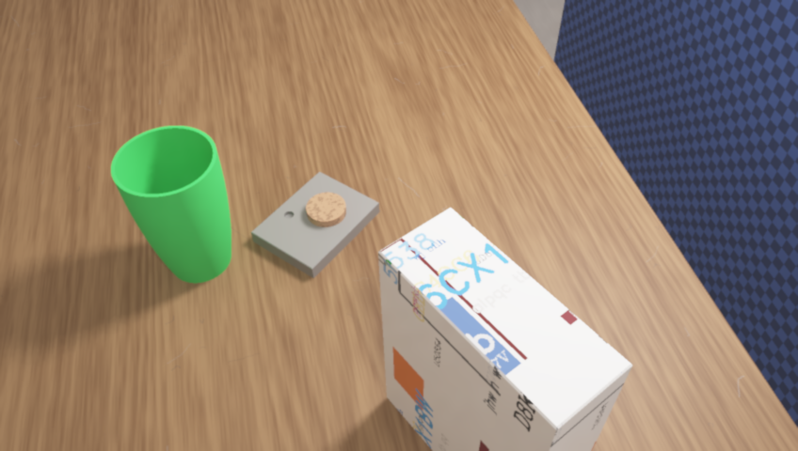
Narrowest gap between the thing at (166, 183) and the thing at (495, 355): 13.6 centimeters
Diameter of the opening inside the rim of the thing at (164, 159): 5.6 centimeters
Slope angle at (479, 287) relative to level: 0 deg
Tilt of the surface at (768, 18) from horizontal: 90 deg
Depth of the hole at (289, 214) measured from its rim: 0.3 centimeters
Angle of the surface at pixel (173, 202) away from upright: 1 deg
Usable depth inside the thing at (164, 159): 8.7 centimeters
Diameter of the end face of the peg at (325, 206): 2.8 centimeters
